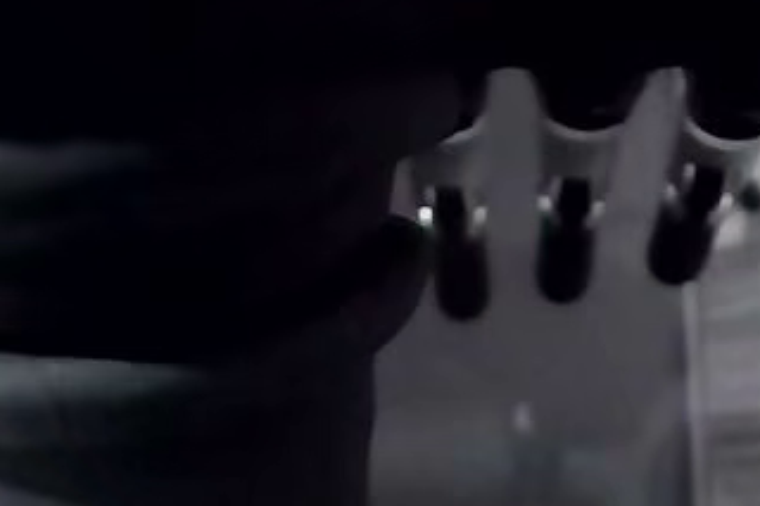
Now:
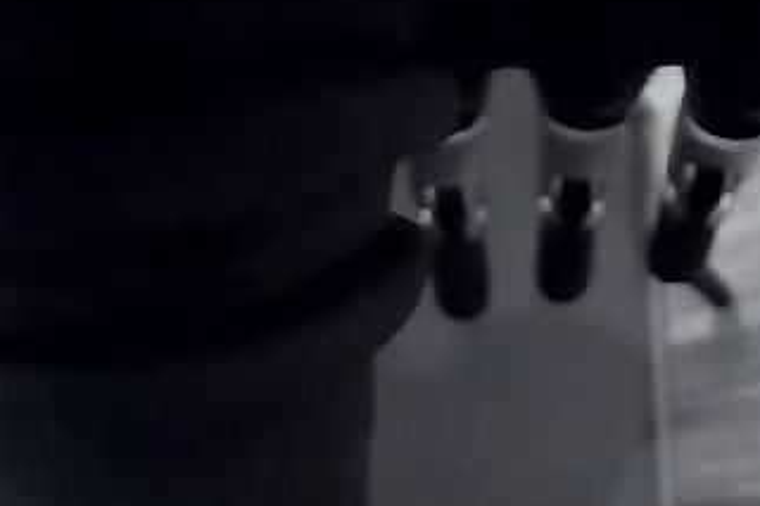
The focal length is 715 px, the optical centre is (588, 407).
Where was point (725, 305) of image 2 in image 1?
[758, 208]
